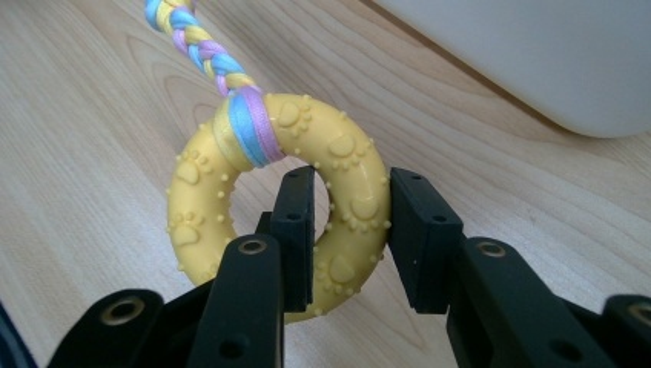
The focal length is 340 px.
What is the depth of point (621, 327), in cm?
5.6
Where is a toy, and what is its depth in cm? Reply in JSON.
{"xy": [264, 126], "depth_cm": 9.3}
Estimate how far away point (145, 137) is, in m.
0.190
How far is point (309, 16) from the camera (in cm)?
20.9
